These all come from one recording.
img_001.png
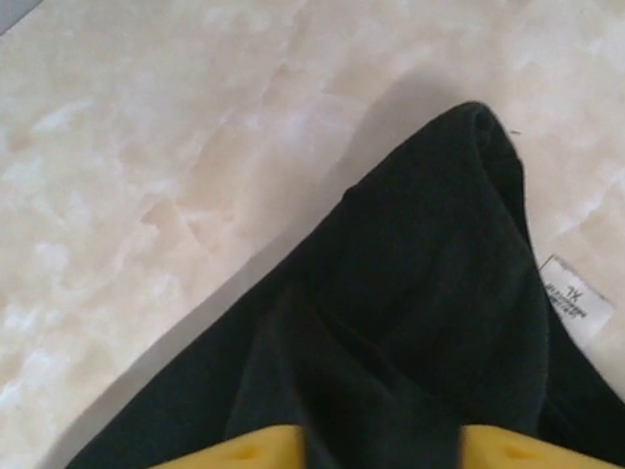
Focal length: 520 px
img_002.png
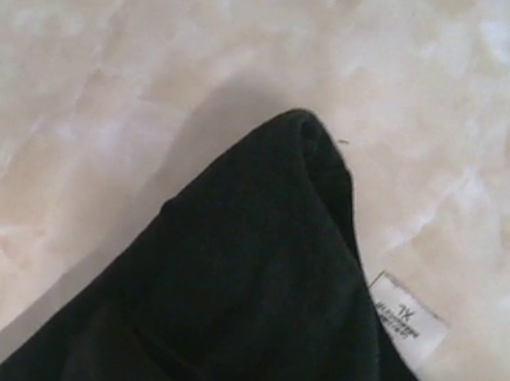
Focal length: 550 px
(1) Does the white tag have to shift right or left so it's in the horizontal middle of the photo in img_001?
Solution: left
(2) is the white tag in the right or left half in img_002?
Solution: right
